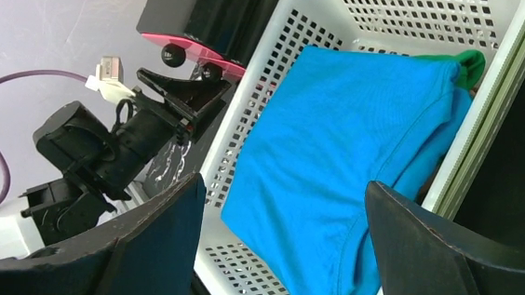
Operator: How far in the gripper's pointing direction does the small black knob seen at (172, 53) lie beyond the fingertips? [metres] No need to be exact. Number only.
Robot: 0.29
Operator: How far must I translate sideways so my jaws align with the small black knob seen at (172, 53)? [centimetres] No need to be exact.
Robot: 13 to the left
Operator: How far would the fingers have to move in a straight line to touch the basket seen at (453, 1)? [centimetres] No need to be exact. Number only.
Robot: 25
